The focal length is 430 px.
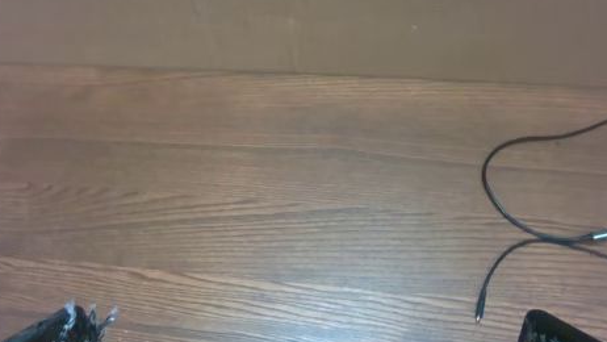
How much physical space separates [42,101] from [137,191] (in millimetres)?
289

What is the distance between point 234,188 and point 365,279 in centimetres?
24.1

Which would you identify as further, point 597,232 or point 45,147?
point 45,147

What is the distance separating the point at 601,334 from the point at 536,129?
0.314 meters

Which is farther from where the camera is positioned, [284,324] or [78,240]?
[78,240]

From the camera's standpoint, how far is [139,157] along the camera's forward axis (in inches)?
27.68

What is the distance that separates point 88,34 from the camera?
75.6cm

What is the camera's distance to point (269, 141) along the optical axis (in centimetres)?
70.0

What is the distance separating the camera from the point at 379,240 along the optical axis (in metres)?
0.598

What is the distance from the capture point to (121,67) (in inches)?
32.00

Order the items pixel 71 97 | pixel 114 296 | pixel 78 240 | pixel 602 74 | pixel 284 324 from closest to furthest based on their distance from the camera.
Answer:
1. pixel 284 324
2. pixel 114 296
3. pixel 78 240
4. pixel 602 74
5. pixel 71 97

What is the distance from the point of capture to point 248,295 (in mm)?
573

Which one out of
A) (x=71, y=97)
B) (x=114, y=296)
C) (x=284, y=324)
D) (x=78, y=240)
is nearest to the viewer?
(x=284, y=324)

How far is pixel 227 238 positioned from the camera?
24.29 inches

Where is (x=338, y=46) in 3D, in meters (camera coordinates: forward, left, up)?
(0.709, -0.058, 0.206)

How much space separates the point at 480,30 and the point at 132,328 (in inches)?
25.86

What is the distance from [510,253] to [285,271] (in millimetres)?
309

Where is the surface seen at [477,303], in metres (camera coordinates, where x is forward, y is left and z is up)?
(0.545, -0.226, -0.172)

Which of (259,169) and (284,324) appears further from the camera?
(259,169)

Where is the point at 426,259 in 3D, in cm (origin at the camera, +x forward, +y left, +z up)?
(57.9, -16.9, -12.2)

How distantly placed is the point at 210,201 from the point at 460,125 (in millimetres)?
416

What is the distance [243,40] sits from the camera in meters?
0.723

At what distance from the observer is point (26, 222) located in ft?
2.147
